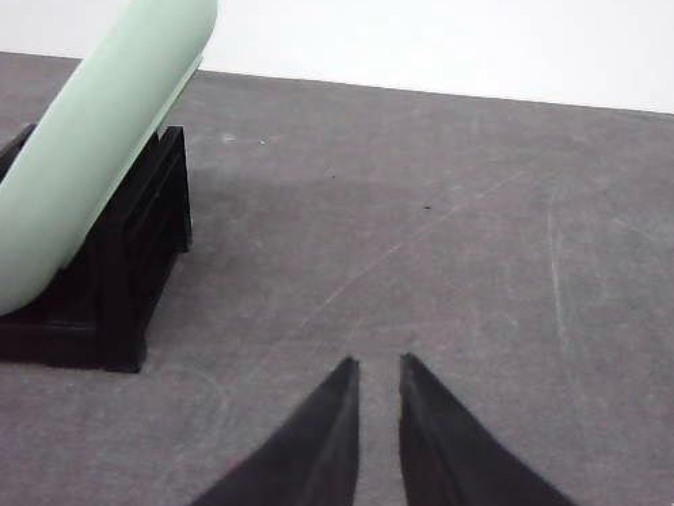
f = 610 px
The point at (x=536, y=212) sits 18.5 inches from the camera.
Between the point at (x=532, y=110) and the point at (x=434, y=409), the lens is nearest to the point at (x=434, y=409).
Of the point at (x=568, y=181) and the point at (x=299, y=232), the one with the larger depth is the point at (x=568, y=181).
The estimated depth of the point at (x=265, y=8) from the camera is 26.2 inches.
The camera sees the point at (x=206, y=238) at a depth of 16.0 inches.
